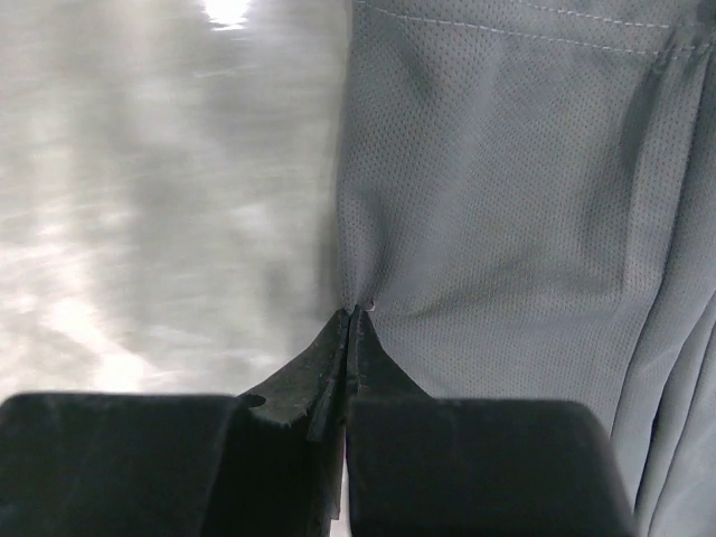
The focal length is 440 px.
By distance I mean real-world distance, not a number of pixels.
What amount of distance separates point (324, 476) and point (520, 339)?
111 millimetres

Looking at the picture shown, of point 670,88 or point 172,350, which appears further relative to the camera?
point 172,350

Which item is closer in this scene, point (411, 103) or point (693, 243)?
point (411, 103)

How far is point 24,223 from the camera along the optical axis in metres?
0.13

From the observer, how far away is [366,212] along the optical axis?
13.5cm

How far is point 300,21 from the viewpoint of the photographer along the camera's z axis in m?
0.11

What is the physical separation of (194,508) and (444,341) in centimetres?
13.4

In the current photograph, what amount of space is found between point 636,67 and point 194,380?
174 millimetres

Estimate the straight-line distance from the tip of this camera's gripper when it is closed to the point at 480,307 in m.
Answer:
0.04

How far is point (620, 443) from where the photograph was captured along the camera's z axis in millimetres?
183

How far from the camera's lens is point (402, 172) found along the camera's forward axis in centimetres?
13.0

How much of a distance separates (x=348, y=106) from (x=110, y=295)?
3.86 inches

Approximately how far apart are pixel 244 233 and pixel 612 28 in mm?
120

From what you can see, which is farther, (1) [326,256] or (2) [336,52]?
(1) [326,256]

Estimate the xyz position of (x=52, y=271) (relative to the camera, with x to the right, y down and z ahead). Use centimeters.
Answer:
(-10.0, 0.2, 13.8)

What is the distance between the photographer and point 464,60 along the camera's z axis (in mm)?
117

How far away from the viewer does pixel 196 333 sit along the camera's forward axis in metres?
0.15

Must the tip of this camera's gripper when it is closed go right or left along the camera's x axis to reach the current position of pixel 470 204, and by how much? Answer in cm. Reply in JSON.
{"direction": "right", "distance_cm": 3.8}

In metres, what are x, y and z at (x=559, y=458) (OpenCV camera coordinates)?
(0.014, 0.014, 0.031)

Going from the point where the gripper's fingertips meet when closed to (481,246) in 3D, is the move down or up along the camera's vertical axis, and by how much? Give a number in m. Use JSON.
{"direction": "up", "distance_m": 0.025}

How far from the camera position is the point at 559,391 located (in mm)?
170

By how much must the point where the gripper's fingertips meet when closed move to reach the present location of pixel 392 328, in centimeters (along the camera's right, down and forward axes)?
(1.4, 0.3, 0.5)

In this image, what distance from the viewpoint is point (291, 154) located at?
0.13 metres

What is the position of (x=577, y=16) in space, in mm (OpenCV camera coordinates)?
(57, -68, 118)

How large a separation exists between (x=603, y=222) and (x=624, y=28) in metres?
0.06
